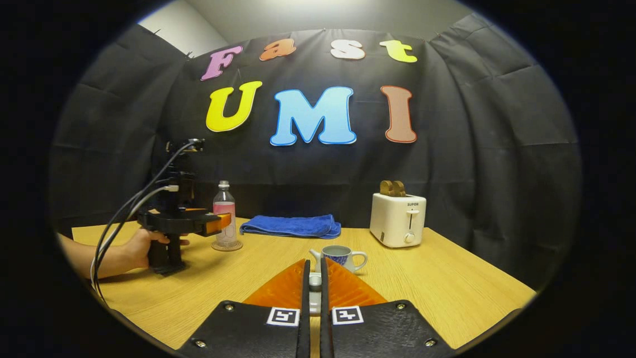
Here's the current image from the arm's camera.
**Question:** Depth estimate for the blue towel, please. Answer in cm. Round it. Leave out the unit. Answer 'n/a' if you can't see it.
**Answer:** 61

**Question:** Is the separation between the spot at (226,266) and the camera under 56 cm?
**Answer:** yep

**Question:** is the spot at (360,192) further away than 40 cm from cam
**Answer:** yep

**Question:** Find the bottle. Give the pixel, then the depth in cm. Answer 'n/a' if you can't see it.
**Answer:** (225,198), 41 cm

**Question:** Please estimate how far the spot at (430,160) lies from the teapot @ (339,257). Answer in cm. Round it. Leave out the unit. Answer 'n/a' if you can't see it.
**Answer:** 65

